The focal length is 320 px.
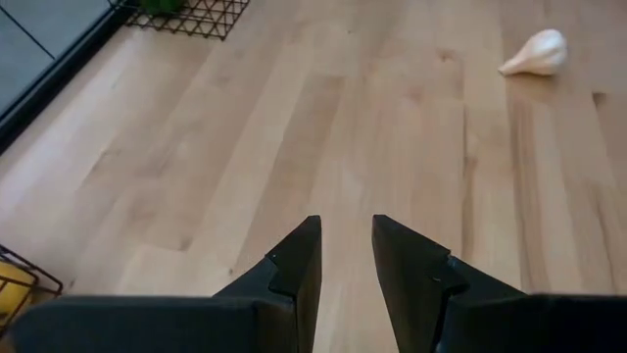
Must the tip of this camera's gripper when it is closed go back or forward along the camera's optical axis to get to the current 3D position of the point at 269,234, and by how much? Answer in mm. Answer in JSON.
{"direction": "forward", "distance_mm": 177}

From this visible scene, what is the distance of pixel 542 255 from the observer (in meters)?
0.267

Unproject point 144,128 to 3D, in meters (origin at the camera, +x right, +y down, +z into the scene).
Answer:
(-0.196, -0.058, 0.360)

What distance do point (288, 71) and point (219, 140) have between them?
0.130 m

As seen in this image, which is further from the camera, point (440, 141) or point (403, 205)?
point (440, 141)

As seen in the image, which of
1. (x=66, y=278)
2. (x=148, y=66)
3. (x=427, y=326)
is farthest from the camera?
(x=148, y=66)

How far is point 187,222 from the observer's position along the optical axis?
11.69 inches

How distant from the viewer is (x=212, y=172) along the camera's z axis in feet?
1.067

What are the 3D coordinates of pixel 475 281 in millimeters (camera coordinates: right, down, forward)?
(32, 20, 62)

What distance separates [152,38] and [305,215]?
35.7 centimetres

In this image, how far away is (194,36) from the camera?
1.463 ft

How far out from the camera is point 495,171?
0.312m

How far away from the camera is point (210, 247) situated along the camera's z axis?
0.283 meters

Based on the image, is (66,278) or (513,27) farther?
(513,27)

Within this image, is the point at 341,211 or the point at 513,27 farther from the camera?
the point at 513,27

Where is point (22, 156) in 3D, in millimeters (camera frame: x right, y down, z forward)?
(-323, -26, 345)

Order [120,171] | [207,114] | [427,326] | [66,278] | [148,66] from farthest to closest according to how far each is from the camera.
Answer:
1. [148,66]
2. [207,114]
3. [120,171]
4. [66,278]
5. [427,326]

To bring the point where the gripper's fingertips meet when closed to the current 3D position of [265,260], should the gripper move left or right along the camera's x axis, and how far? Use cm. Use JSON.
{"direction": "left", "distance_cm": 2.2}

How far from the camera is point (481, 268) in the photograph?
0.264 m

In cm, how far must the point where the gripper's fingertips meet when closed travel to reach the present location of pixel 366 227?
18.2

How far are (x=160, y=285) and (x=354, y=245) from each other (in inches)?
6.66

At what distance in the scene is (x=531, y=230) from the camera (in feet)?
0.914

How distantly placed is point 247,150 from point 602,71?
1.423 ft

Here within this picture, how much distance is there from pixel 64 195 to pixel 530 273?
441 mm

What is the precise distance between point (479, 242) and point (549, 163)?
0.122 m

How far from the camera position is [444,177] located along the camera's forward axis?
0.311m

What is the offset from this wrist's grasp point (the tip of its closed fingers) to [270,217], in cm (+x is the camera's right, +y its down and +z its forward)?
(-5.2, 1.6, 18.7)
